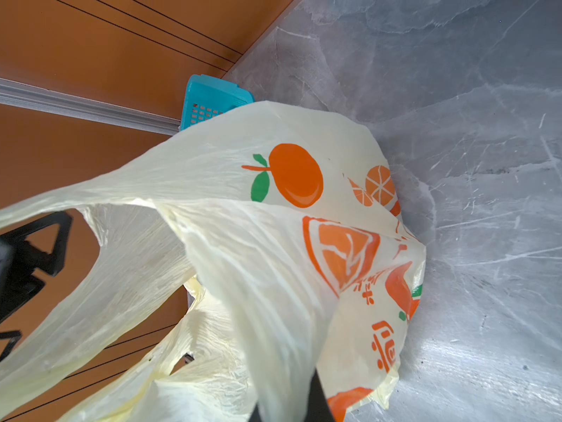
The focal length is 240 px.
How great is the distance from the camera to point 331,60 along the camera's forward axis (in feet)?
1.19

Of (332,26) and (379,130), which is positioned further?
(332,26)

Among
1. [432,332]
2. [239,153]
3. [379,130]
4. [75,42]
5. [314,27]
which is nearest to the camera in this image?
[239,153]

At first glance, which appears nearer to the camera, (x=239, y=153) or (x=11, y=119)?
(x=239, y=153)

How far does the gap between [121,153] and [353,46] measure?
729 millimetres

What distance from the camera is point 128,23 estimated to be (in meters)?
0.46

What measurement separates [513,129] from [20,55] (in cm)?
85.1

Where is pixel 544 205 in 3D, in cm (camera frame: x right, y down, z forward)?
(23.1, -0.4, 19.6)

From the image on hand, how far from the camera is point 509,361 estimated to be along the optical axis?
0.21 meters

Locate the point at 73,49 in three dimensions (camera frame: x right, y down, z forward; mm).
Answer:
(-434, -316, 509)

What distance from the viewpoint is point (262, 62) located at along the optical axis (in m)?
0.49

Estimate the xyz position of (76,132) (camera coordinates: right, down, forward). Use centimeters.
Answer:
(-57.0, -20.5, 68.4)

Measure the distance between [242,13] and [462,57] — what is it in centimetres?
40.3

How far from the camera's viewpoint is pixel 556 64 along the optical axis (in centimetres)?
18.9

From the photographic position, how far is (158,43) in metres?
0.51

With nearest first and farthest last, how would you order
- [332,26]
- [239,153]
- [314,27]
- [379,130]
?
1. [239,153]
2. [379,130]
3. [332,26]
4. [314,27]

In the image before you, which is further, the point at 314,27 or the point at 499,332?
the point at 314,27

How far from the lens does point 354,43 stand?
0.33 metres

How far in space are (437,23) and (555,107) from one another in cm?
14.3

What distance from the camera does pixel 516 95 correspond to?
208 mm

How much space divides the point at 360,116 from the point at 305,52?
166 millimetres

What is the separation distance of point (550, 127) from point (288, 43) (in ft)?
1.27

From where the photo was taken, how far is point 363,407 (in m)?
0.33
